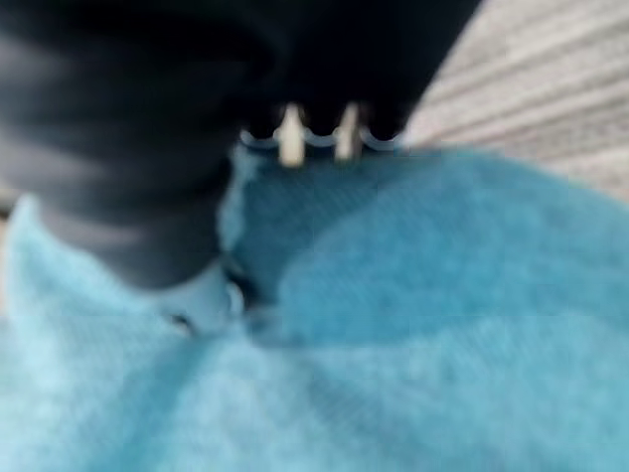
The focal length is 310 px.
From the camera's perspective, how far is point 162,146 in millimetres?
56

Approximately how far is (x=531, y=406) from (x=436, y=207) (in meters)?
0.071

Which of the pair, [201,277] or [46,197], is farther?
[201,277]

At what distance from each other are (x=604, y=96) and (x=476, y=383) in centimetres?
36.5

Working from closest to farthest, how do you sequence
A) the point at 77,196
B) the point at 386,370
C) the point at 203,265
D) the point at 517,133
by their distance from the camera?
the point at 77,196 < the point at 203,265 < the point at 386,370 < the point at 517,133

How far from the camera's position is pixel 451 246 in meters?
0.111

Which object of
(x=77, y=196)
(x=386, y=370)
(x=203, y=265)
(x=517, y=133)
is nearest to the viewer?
(x=77, y=196)

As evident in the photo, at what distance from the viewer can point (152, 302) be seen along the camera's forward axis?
102 millimetres

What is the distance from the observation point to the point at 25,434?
0.094 metres

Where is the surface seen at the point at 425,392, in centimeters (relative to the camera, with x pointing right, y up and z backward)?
(3.7, -5.3, -10.5)

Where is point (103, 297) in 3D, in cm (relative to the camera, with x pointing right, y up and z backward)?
(-7.3, -2.1, -10.5)

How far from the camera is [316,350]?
0.366 feet

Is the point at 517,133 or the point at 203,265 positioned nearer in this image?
the point at 203,265

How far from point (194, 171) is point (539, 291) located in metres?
0.115

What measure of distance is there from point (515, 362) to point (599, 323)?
0.029 m

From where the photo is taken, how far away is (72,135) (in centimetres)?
4.8

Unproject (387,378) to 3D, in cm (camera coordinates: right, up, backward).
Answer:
(2.5, -4.9, -10.7)

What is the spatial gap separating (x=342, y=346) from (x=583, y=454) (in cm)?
7.9

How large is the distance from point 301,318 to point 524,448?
8.0 cm

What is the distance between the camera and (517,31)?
15.79 inches

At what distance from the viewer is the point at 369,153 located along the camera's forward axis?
11.7cm

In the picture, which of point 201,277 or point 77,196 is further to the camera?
point 201,277

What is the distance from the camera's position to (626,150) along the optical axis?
30.2cm
